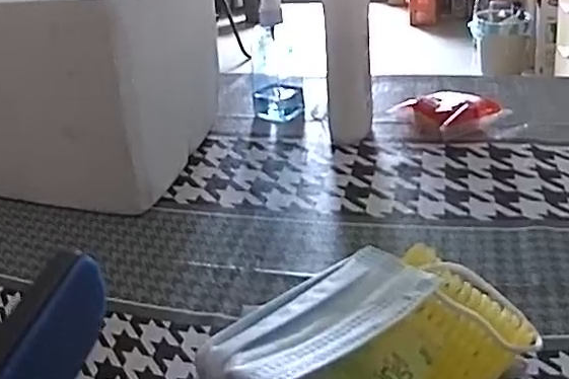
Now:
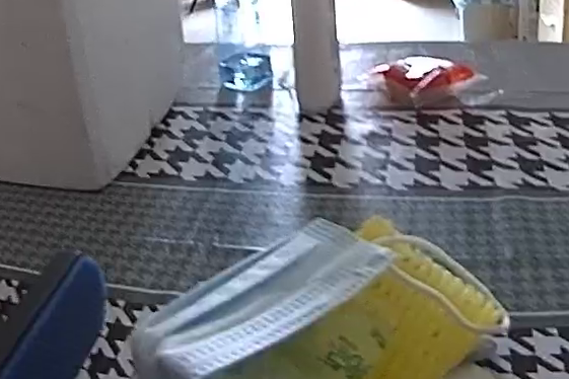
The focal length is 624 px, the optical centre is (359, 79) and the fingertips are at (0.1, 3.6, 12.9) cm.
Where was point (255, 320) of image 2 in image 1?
[316, 339]
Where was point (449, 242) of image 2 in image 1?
[481, 270]
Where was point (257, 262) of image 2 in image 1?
[312, 287]
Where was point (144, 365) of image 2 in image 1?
out of view
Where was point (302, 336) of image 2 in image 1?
[360, 354]
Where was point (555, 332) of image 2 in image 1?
out of view
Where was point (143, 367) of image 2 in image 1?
out of view
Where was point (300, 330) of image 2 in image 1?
[358, 348]
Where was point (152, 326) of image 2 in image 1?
[218, 345]
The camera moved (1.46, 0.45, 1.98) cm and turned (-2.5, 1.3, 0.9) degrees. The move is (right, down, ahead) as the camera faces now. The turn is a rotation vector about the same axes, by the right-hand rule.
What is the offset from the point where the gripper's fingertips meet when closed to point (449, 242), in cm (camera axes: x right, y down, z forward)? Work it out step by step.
Same point in image 1: (481, 270)
Lens distortion: too large to triangulate
Estimated depth ~ 34.5 cm
Right of the camera ~ 5.2 cm
Down from the camera ~ 9.3 cm
Offset = (right, down, depth) - fingertips = (5.2, 9.3, 34.5) - (0.1, 3.6, 12.9) = (5.1, 5.7, 21.6) cm
If I closed now, would that point be between the fingertips? no
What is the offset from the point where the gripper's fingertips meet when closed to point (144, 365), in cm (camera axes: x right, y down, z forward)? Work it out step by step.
Same point in image 1: out of view, so can't triangulate
Estimated depth ~ 17.0 cm
Right of the camera ~ -6.6 cm
Down from the camera ~ 8.8 cm
Offset = (right, down, depth) - fingertips = (-6.6, 8.8, 17.0) - (0.1, 3.6, 12.9) = (-6.7, 5.2, 4.1) cm
If I closed now, would that point be between the fingertips? no
